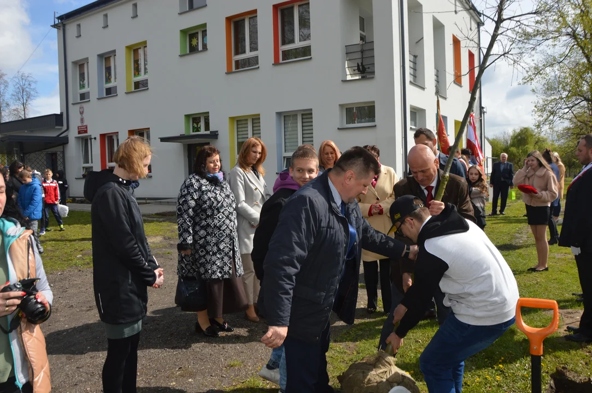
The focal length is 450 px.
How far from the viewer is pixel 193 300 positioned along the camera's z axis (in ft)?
15.5

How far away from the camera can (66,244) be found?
1084 centimetres

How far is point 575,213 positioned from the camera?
15.5 ft

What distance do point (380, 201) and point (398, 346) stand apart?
8.42ft

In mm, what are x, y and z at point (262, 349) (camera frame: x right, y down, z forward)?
(-357, 1608, 4699)

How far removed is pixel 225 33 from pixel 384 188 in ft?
42.0

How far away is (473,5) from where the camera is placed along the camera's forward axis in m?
4.49

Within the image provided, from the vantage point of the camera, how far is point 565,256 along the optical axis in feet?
28.1

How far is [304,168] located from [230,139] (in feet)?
42.1

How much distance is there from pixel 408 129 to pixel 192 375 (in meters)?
11.5

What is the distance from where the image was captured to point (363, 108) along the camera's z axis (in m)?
14.2

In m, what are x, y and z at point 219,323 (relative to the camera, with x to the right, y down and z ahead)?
(-0.88, 1.46, 5.11)

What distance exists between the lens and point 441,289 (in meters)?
2.91

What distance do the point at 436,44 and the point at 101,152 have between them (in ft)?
51.6

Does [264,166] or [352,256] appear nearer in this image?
[352,256]

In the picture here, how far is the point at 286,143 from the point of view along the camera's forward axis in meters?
15.6

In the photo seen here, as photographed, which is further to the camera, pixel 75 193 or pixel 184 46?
pixel 75 193

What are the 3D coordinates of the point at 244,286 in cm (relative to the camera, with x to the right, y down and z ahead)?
(-63, 111, 546)

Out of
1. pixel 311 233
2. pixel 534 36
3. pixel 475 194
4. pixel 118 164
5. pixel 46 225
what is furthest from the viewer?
pixel 46 225

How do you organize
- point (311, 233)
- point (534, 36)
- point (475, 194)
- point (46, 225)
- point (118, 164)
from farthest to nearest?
1. point (46, 225)
2. point (475, 194)
3. point (534, 36)
4. point (118, 164)
5. point (311, 233)

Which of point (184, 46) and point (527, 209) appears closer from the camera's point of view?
point (527, 209)

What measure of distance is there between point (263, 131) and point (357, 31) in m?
4.55

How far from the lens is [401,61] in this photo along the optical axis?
45.1 ft
